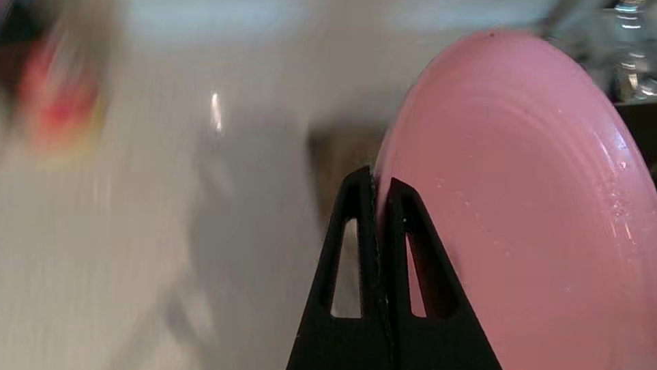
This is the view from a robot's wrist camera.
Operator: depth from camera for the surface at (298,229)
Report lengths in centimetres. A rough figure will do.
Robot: 31
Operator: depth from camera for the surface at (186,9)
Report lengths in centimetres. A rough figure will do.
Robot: 36
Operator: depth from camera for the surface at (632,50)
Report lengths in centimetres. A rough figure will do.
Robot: 33
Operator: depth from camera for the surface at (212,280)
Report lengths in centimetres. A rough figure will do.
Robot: 29
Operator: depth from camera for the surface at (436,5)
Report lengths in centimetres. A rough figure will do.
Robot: 41
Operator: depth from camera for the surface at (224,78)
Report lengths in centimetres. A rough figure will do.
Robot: 35
